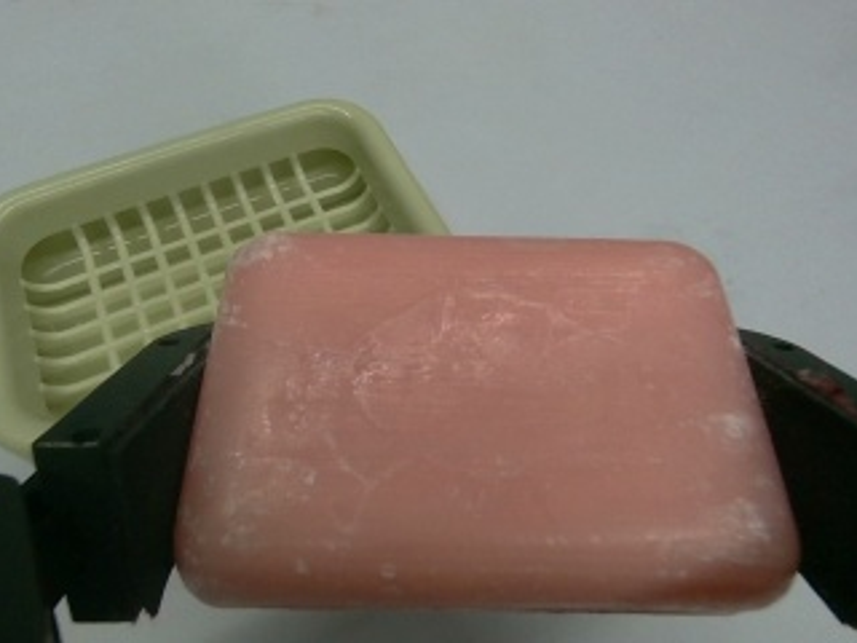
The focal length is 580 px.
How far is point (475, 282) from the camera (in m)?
0.074
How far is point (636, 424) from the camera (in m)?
0.066
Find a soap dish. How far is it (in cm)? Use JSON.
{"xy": [92, 253], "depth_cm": 17.2}
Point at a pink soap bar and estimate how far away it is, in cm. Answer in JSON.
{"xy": [483, 438], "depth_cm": 6.5}
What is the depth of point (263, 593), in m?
0.060
